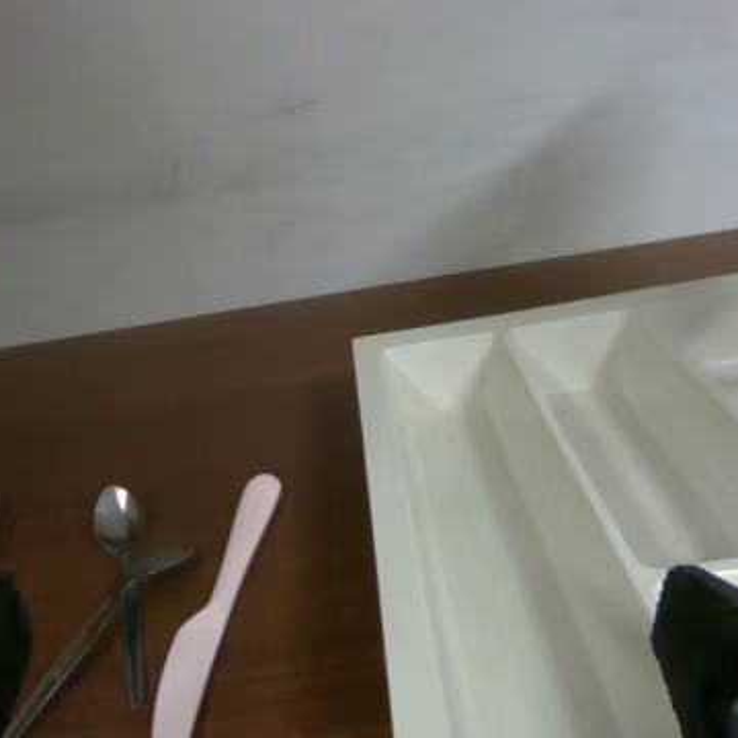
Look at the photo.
1. From the wrist camera's view, which side of the spoon at (119, 515) faces toward the gripper: right or left?
Right.
2. To centre the spoon at (119, 515), which direction would be counterproductive to pan, left or right?
Right.
